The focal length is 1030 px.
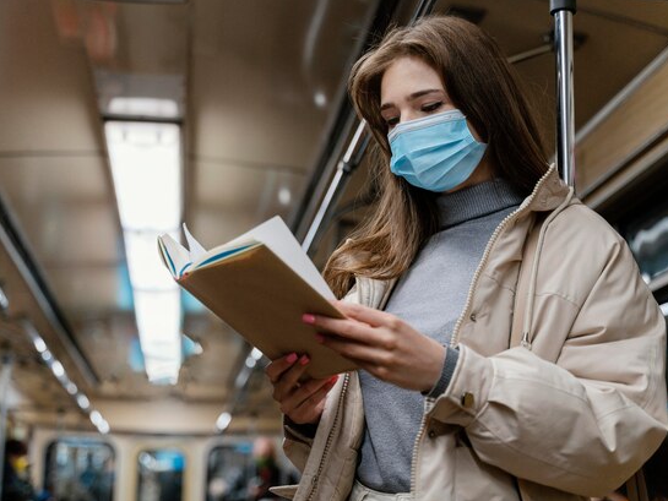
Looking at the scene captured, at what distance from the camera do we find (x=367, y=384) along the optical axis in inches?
71.8

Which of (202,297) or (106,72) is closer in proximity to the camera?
(202,297)

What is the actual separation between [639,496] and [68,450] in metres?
19.7

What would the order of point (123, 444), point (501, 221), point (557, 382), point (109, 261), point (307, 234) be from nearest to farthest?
point (557, 382) → point (501, 221) → point (307, 234) → point (109, 261) → point (123, 444)

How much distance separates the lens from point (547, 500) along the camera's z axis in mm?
1535

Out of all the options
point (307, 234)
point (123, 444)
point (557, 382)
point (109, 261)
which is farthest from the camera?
point (123, 444)

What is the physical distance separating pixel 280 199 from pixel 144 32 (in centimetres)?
252

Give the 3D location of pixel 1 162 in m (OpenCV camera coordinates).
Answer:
(-2.13, -0.57, 6.57)

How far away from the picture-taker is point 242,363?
46.2 feet

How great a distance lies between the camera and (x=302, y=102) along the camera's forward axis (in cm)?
553

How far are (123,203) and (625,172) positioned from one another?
12.2ft

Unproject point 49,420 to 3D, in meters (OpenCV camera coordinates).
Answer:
(-5.28, 3.16, 19.04)

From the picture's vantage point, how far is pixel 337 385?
6.14ft

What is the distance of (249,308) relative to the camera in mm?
1570

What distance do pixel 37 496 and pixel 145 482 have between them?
5888 mm

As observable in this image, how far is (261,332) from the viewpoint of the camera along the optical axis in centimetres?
164

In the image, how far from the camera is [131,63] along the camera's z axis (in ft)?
16.8

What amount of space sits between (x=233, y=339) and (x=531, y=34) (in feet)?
27.8

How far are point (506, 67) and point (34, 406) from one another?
17.0 meters

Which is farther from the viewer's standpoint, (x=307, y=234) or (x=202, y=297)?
(x=307, y=234)

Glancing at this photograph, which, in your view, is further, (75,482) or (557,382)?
(75,482)

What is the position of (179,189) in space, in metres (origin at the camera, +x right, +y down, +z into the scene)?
(-1.02, -0.40, 6.78)

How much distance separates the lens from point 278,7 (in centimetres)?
453
